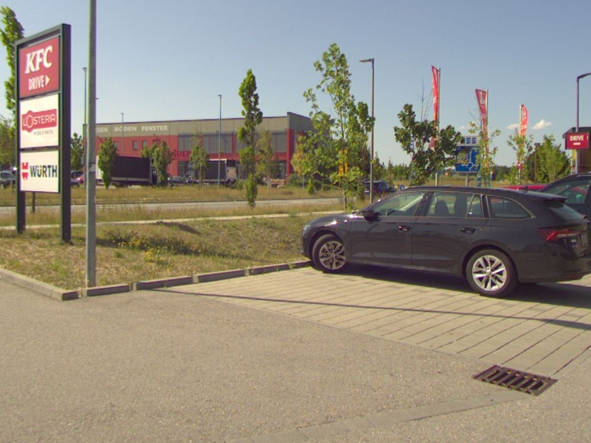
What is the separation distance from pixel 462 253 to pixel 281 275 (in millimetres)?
2743

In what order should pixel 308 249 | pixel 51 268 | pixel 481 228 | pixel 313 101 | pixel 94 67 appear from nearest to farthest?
pixel 94 67 → pixel 481 228 → pixel 51 268 → pixel 308 249 → pixel 313 101

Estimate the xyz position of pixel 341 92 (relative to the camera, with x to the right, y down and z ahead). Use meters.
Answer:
(1.43, -3.95, 18.67)

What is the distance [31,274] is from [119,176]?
5240cm

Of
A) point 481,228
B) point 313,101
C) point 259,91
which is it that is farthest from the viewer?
point 259,91

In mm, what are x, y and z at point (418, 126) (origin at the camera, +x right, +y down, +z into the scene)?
(4588, -3465, 22516)

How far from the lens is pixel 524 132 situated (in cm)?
3471

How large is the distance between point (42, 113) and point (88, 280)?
600cm

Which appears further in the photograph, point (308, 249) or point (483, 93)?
point (483, 93)

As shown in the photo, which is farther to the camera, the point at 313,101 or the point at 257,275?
the point at 313,101

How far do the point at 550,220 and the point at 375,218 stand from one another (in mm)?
2504

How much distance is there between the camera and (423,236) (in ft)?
29.2

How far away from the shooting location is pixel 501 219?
8321mm

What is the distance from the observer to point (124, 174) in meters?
58.5

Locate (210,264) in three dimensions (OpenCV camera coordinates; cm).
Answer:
(-146, 71, 1011)

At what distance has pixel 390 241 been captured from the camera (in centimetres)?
918

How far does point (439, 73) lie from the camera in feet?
83.6

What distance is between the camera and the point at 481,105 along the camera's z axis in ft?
94.4

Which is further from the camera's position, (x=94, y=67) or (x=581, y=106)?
(x=581, y=106)

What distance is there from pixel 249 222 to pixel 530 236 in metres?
13.4

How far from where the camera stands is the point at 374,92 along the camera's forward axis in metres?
28.2

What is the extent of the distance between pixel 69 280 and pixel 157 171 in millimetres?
53340

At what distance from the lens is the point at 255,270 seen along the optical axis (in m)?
9.62
